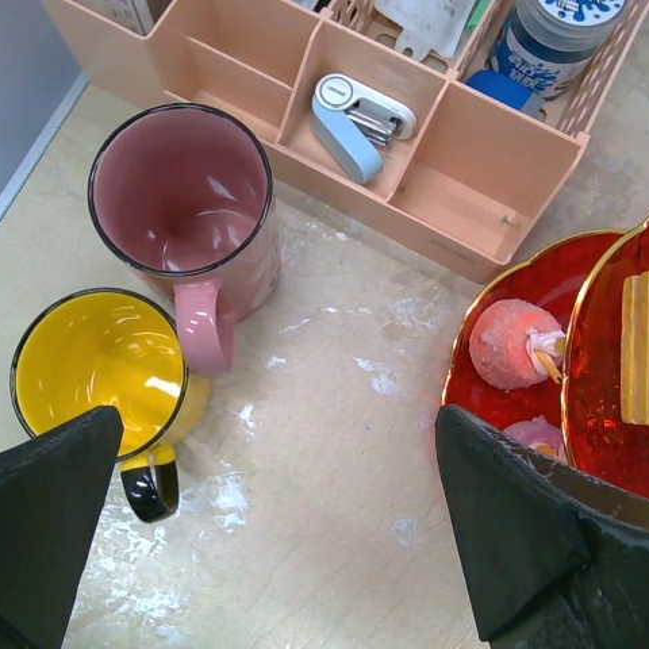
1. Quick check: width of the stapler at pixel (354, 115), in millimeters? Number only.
55
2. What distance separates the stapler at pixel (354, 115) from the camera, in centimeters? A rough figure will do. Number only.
33
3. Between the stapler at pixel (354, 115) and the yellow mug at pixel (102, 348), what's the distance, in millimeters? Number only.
215
